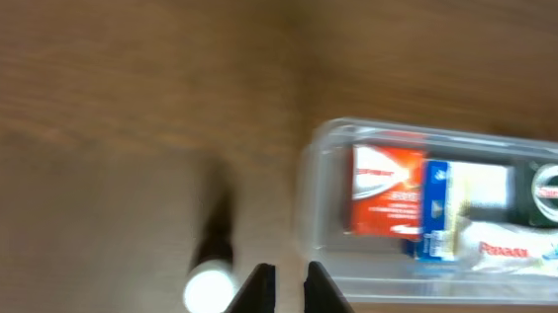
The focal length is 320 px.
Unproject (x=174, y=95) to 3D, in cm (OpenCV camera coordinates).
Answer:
(-9.9, -5.8, 30.8)

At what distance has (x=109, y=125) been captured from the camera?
11.69 inches

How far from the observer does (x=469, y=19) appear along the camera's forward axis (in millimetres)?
364

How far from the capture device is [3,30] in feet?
0.941

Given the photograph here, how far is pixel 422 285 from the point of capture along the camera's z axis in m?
0.328

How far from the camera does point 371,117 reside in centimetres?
33.9

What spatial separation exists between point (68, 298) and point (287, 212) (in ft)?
0.698

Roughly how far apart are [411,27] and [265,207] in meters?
0.251

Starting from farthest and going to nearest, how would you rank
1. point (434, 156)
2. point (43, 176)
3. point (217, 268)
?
point (434, 156) → point (43, 176) → point (217, 268)

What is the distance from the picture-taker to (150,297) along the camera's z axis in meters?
0.296

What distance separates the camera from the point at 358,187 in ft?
0.962

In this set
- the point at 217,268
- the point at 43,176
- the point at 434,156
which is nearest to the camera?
the point at 217,268

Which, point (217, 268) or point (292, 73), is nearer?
point (217, 268)

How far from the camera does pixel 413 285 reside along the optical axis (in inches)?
13.11

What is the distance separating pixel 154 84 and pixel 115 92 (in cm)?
3.6

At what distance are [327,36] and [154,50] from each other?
0.566 feet

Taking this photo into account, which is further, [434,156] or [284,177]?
[434,156]

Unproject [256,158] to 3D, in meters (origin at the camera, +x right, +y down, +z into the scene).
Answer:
(-0.022, 0.002, 0.318)

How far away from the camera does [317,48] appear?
333mm

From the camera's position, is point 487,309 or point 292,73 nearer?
point 292,73

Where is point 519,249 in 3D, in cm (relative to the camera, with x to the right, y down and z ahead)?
(22.5, 8.7, 29.3)

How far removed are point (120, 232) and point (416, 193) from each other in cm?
27.7
